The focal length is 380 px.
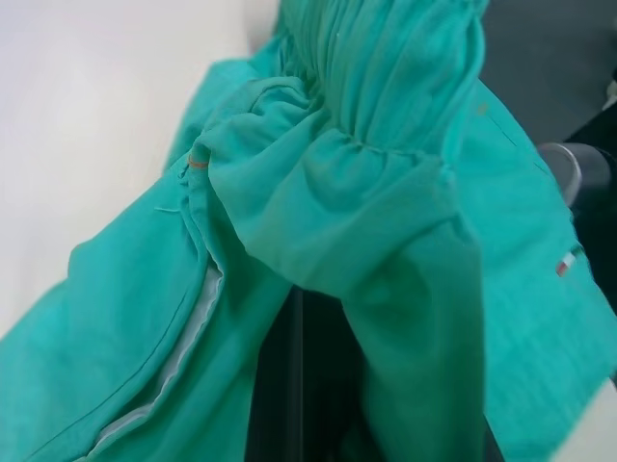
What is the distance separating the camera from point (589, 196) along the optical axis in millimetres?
381

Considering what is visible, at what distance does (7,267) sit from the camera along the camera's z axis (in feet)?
0.64

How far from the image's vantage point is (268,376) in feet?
0.20
